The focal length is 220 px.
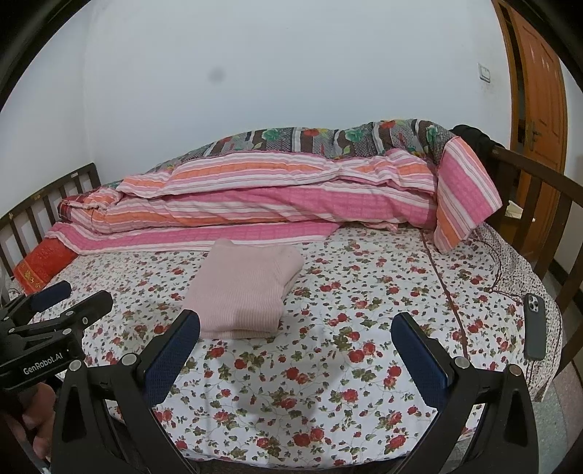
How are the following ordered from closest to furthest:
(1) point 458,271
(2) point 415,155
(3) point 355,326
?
(3) point 355,326, (1) point 458,271, (2) point 415,155

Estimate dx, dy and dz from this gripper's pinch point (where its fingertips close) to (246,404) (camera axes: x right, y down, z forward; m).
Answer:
(-0.069, 0.176, 0.117)

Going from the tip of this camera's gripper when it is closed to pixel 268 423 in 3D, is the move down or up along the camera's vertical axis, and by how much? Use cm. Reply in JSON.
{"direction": "down", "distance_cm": 19.3}

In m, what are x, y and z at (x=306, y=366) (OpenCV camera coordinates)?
(0.015, 0.167, 0.285)

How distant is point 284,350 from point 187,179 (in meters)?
0.56

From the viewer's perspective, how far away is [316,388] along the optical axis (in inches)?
10.25

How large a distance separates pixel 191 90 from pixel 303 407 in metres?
1.07

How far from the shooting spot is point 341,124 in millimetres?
723

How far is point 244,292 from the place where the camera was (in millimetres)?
367

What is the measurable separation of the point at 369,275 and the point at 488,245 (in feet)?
1.35

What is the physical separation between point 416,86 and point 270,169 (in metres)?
0.72

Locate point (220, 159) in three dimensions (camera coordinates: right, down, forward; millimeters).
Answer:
(-235, -278, 637)

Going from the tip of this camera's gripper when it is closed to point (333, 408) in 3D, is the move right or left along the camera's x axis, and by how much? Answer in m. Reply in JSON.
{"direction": "right", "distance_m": 0.049}

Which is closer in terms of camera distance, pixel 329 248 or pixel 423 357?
pixel 423 357

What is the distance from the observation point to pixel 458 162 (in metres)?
0.43

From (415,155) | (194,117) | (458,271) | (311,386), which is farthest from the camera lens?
(194,117)

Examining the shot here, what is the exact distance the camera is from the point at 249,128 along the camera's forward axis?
2.488 ft

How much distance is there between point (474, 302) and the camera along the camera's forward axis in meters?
0.33

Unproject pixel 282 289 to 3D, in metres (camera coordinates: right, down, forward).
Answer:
(-0.022, 0.069, 0.375)

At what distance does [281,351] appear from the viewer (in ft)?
1.01

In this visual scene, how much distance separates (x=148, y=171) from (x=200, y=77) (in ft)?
1.52

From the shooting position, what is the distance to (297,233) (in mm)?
612

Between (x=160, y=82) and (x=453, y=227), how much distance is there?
124.5 cm

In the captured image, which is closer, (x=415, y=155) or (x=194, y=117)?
(x=415, y=155)

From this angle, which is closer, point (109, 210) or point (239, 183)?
point (239, 183)

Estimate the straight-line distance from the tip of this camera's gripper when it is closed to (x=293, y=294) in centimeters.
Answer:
29.5

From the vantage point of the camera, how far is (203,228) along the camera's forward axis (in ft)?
2.18
